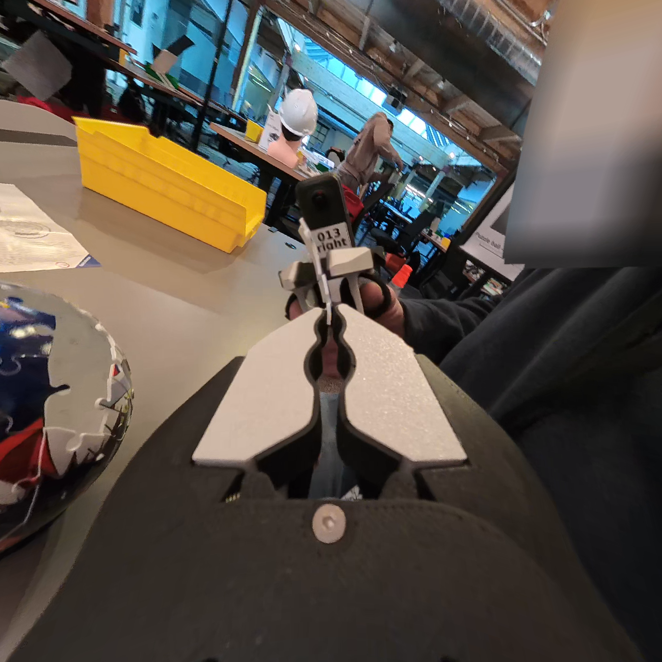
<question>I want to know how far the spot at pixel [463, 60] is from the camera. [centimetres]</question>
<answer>It's 340.7 cm away.</answer>
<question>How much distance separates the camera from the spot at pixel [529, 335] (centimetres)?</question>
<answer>Roughly 23.7 cm.</answer>
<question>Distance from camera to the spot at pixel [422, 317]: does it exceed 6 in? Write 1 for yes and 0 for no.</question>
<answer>1</answer>
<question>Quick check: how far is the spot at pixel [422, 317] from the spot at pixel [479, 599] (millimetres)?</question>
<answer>Close to 311 mm.</answer>
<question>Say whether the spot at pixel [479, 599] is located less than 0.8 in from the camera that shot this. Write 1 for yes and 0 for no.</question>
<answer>0</answer>
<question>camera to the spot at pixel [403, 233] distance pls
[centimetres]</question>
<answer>I'd say 375.1 cm.</answer>
